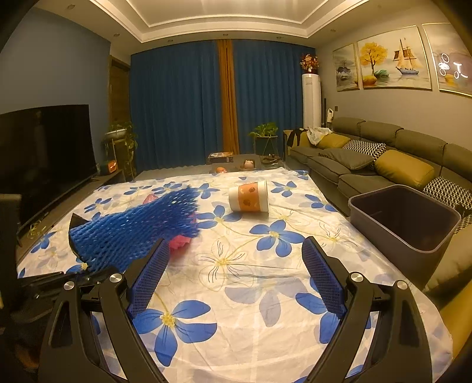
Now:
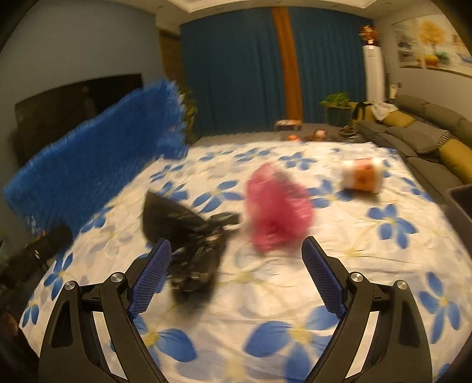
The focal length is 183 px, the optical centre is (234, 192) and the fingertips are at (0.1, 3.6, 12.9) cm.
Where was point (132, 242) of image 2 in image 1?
[66, 258]
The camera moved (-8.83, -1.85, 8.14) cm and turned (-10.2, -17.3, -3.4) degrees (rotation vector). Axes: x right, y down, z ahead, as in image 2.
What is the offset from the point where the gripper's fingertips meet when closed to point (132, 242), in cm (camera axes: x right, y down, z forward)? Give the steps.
Match in image 1: (66, 258)
Lens distortion: too large to triangulate
Estimated depth ~ 26.1 cm
Right of the camera ~ -17.0 cm
Down from the camera ~ 8.2 cm
From the fingertips = (right, down, depth) - fingertips = (-17.0, 8.2, 26.1) - (0.1, 3.6, 12.9) = (-17.1, 4.6, 13.2) cm
Between the fingers? no
